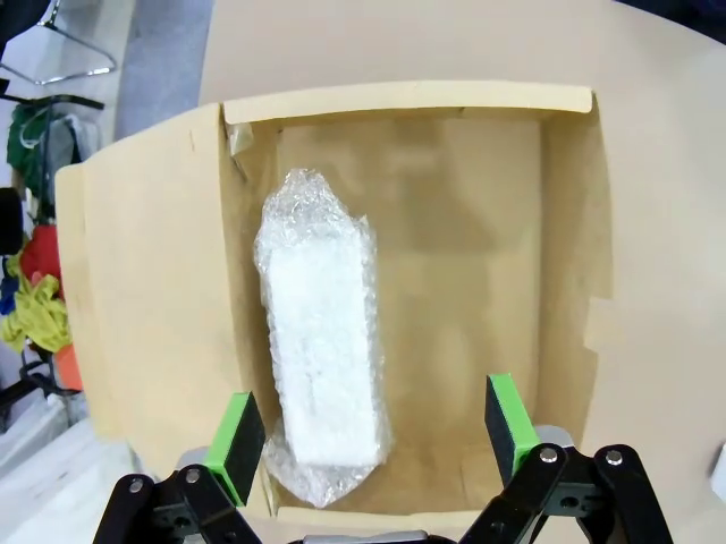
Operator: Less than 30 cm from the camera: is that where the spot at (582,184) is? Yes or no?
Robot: Yes
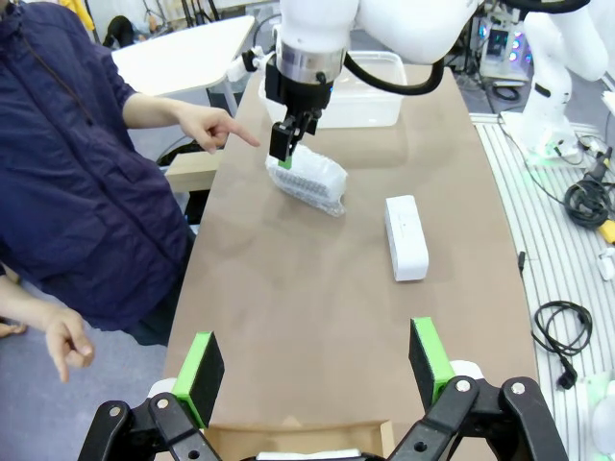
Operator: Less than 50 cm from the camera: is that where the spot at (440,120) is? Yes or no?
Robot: No
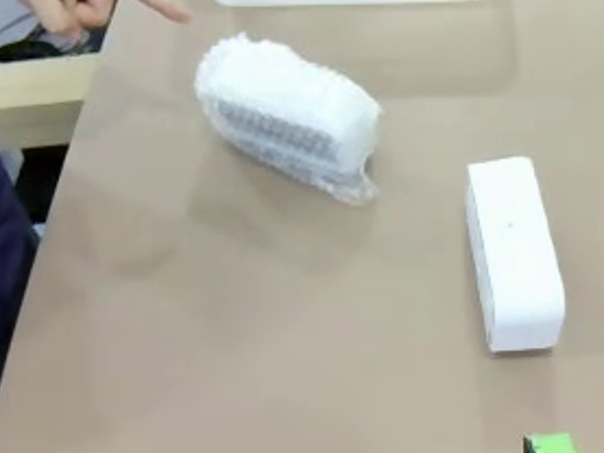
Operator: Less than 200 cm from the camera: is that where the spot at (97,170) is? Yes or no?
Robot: Yes
